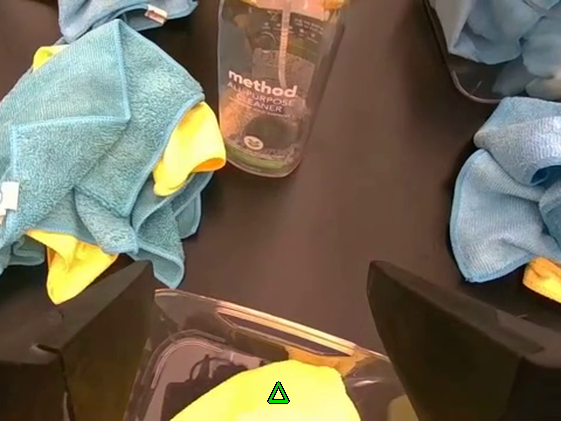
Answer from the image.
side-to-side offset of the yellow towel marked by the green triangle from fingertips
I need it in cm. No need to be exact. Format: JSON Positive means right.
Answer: {"right_cm": 2}
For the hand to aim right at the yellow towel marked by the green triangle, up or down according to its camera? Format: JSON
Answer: {"result": "down"}
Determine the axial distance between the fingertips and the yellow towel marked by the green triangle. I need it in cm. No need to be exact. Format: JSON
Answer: {"result_cm": 7}
